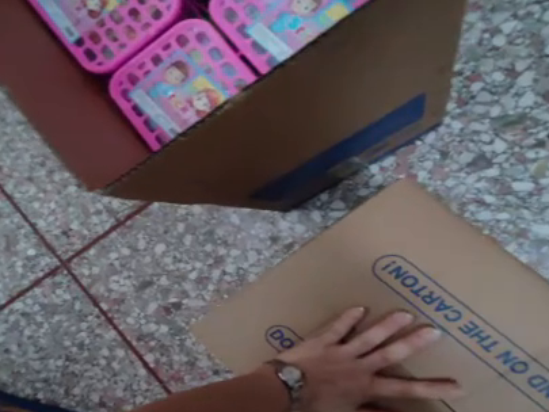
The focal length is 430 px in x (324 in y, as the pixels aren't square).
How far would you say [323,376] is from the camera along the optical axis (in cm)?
35.5

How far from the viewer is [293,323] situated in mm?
397

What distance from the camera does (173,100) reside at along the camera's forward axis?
0.455m

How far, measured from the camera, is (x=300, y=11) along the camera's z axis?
416 mm

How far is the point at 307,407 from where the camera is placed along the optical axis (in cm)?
35.8

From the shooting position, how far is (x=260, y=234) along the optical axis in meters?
0.743

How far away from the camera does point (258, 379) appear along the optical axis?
1.063 ft

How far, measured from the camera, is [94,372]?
864 mm
